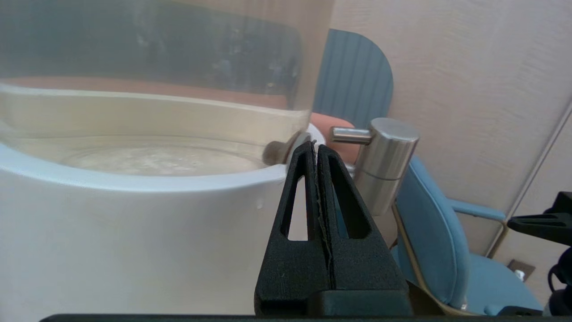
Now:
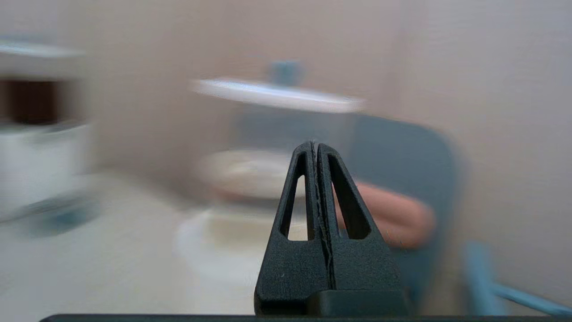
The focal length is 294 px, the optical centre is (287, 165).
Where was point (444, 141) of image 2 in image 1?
[379, 45]
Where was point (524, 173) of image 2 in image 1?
[454, 76]
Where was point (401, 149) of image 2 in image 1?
[333, 58]
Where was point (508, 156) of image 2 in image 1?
[440, 59]
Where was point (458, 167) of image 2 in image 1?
[392, 75]
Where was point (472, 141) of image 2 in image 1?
[407, 43]
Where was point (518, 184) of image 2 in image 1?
[447, 89]
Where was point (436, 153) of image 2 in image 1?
[370, 60]
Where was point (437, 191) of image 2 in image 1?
[371, 104]
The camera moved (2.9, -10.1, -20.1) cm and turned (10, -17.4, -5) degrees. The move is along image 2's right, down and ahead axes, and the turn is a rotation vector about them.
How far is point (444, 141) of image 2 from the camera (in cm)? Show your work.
In image 1: (379, 45)
Lens distortion: small
Without the rotation = (379, 45) rotated by (-10, 17.4, 5) degrees = (492, 101)
Shift in x = 492 - 444 = 48 px
Pixels from centre = 492 - 287 = 205 px
Depth = (focal length × move right - pixels from centre × move ahead) / shift = (294 × 2.9 - 205 × (-20.1)) / 48 = (852.6 - (-4120.5)) / 48 = 4973.1 / 48 = 103.6 cm
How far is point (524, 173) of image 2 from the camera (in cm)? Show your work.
In image 1: (454, 76)
Lens distortion: small
Without the rotation = (454, 76) rotated by (-10, 17.4, 5) degrees = (599, 136)
Shift in x = 599 - 524 = 75 px
Pixels from centre = 599 - 287 = 312 px
Depth = (focal length × move right - pixels from centre × move ahead) / shift = (294 × 2.9 - 312 × (-20.1)) / 75 = (852.6 - (-6271.2)) / 75 = 7123.8 / 75 = 95.0 cm
